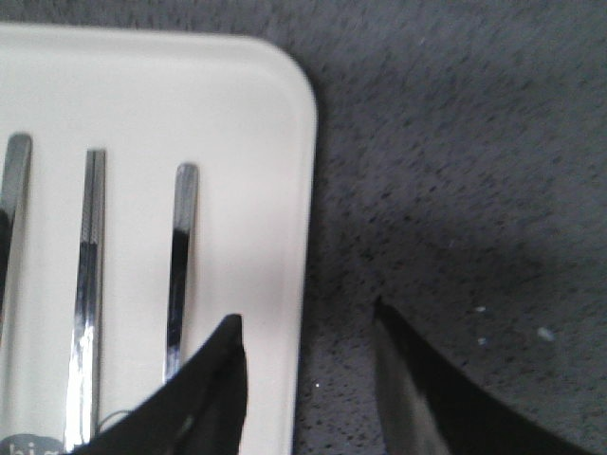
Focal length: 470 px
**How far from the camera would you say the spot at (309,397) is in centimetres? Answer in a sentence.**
Along the camera's viewing axis, the spot at (309,397) is 20.6 centimeters out.

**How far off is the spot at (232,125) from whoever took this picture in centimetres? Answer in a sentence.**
In camera coordinates, the spot at (232,125) has a depth of 21.2 centimeters.

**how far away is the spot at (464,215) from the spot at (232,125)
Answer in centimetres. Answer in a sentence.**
The real-world distance between the spot at (232,125) and the spot at (464,215) is approximately 11.2 centimeters.

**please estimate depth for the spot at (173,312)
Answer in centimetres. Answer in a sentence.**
The photo places the spot at (173,312) at a depth of 20.6 centimeters.

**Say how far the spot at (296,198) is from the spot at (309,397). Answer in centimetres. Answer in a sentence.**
The real-world distance between the spot at (296,198) and the spot at (309,397) is approximately 8.7 centimeters.

